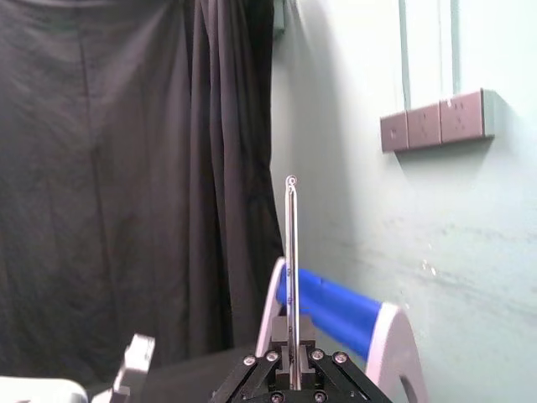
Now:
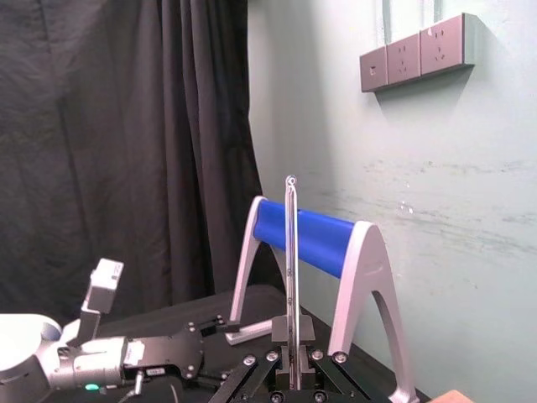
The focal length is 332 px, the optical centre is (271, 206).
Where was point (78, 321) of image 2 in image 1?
[108, 394]
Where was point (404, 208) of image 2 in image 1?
[427, 268]
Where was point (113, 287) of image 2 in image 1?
[145, 368]
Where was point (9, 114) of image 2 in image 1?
[47, 162]
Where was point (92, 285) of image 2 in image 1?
[126, 366]
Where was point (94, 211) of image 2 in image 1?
[117, 255]
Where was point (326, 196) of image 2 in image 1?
[346, 248]
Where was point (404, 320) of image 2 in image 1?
[429, 384]
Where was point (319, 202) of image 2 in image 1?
[338, 253]
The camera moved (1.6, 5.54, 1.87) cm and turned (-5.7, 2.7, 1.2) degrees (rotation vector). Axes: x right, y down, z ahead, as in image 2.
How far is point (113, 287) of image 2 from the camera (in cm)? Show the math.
In image 1: (145, 368)
Lens distortion: small
With the camera's turn undone = (145, 368) rotated by (5.7, -2.7, -1.2) degrees = (136, 334)
Parallax in y = 334 - 287 = 47 px
Pixels from centre = 334 - 206 = 128 px
Depth = (focal length * move down - pixels from centre * move ahead) / parallax = (332 * 5.54 - 128 * 1.87) / 47 = (1839.28 - 239.36) / 47 = 1599.92 / 47 = 34.0 cm
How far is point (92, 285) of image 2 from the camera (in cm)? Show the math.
In image 1: (126, 366)
Lens distortion: small
With the camera's turn undone = (126, 366) rotated by (5.7, -2.7, -1.2) degrees = (117, 333)
Parallax in y = 333 - 285 = 48 px
Pixels from centre = 333 - 206 = 127 px
Depth = (focal length * move down - pixels from centre * move ahead) / parallax = (332 * 5.54 - 127 * 1.87) / 48 = (1839.28 - 237.49) / 48 = 1601.79 / 48 = 33.4 cm
